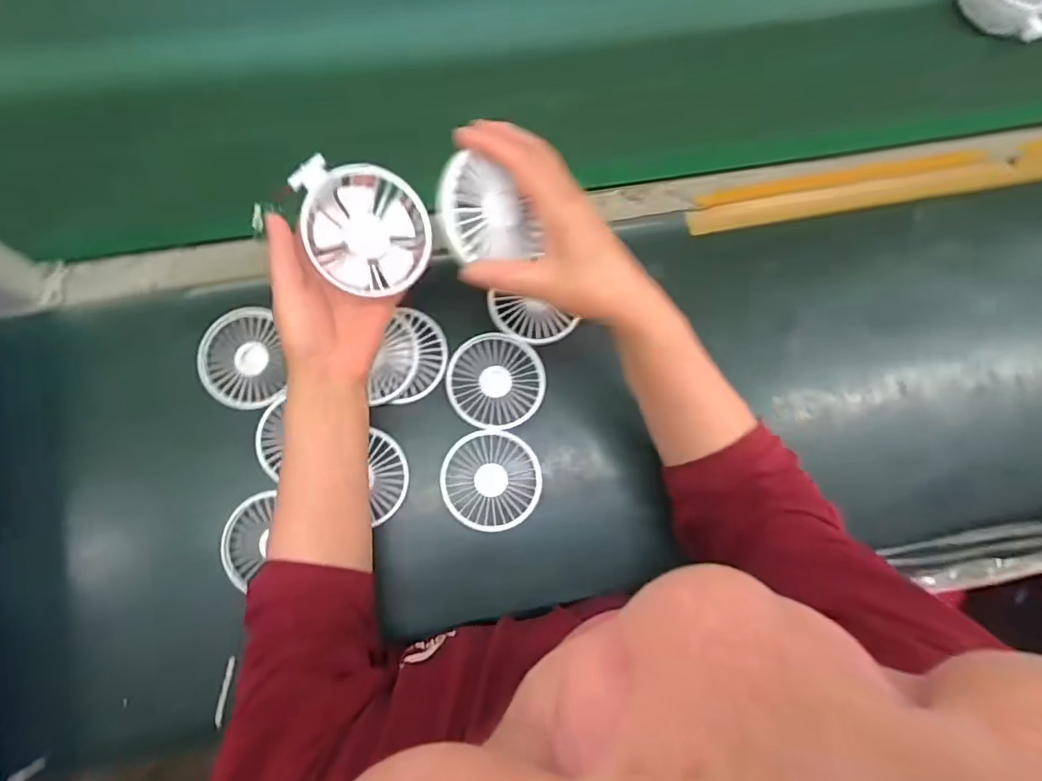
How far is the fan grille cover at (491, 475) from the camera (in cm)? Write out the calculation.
Opposite edges: (440, 481), (543, 481)
True span ≈ 9.3 cm
Apparent span = 543 - 440 = 103 px
Focal length ≈ 540 px
Depth = focal length · true span / apparent span = 540 · 9.3 / 103 = 48.8 cm
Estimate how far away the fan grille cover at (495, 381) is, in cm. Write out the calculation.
Opposite edges: (444, 380), (546, 380)
True span ≈ 9.4 cm
Apparent span = 546 - 444 = 102 px
Depth = focal length · true span / apparent span = 540 · 9.4 / 102 = 49.8 cm
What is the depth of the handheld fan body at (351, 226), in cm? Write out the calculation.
Opposite edges: (299, 226), (432, 226)
True span ≈ 9.8 cm
Apparent span = 432 - 299 = 133 px
Depth = focal length · true span / apparent span = 540 · 9.8 / 133 = 39.8 cm
